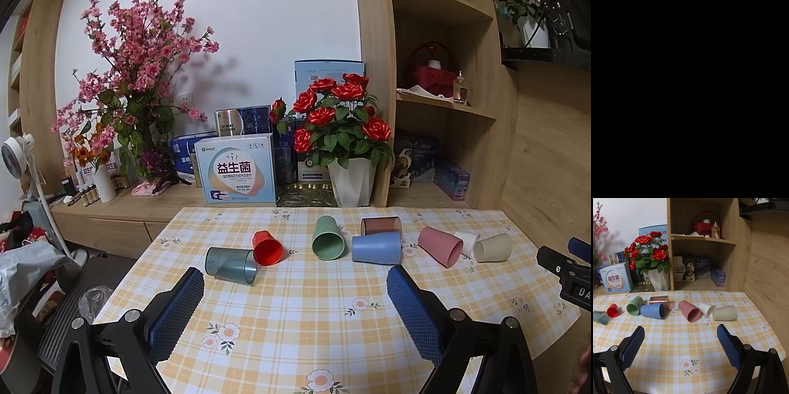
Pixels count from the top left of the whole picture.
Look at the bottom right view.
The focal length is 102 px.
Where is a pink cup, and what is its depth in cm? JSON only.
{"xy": [689, 311], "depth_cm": 41.1}
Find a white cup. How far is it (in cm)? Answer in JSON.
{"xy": [706, 309], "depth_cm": 44.1}
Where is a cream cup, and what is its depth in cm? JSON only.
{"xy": [724, 313], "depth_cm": 41.3}
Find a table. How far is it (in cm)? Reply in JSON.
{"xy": [681, 356], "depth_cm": 31.4}
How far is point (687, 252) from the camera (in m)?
0.86
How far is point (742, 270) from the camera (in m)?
0.59
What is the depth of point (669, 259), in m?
0.56
